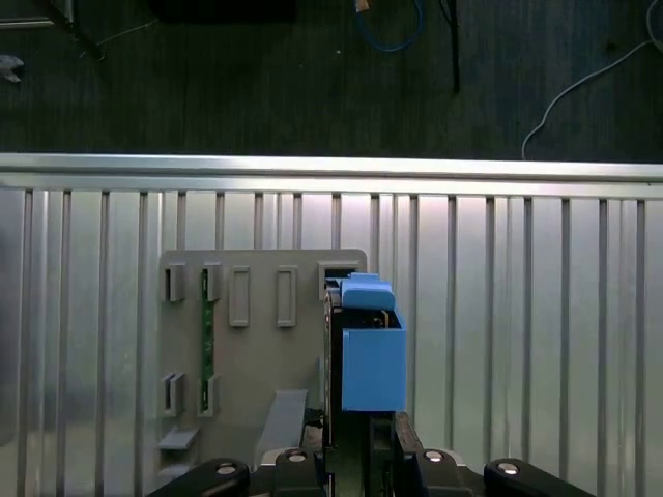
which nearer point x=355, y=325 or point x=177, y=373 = Point x=355, y=325
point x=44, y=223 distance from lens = 413 mm
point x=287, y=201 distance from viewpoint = 417 mm
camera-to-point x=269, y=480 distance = 103 mm
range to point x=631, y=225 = 423 mm
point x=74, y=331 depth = 413 mm
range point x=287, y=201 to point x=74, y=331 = 255 mm
